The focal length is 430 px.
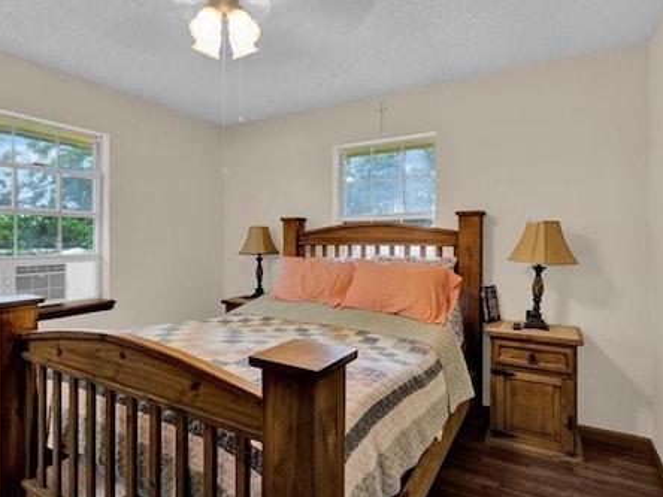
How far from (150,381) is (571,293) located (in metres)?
2.60

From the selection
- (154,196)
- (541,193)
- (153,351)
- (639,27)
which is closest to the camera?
(153,351)

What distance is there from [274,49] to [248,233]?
1847 mm

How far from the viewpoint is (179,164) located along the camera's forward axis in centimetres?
379

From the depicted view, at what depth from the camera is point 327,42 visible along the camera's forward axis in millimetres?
2484

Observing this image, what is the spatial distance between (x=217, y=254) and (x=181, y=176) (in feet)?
2.83

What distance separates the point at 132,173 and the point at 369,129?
197cm

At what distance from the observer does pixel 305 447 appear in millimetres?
957

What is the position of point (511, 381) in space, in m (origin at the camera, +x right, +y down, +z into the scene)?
(1.07, 0.79, 2.66)

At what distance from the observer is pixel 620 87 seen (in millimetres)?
2682

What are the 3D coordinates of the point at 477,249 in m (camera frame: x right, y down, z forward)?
(0.99, 0.00, 3.00)

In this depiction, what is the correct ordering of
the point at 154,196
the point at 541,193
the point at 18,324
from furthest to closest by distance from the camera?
the point at 154,196 → the point at 541,193 → the point at 18,324

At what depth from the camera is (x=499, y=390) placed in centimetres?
269

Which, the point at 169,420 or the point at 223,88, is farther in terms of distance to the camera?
the point at 223,88

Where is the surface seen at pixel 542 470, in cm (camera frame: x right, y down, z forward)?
(112, 118, 239)

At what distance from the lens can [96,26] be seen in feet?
7.35

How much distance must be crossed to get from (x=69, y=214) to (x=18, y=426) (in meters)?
1.80

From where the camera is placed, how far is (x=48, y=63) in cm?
270

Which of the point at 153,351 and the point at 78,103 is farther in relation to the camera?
the point at 78,103

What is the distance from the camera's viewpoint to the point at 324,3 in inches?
81.1

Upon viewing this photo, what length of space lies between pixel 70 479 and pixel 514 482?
204cm

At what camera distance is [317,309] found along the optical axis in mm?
2845
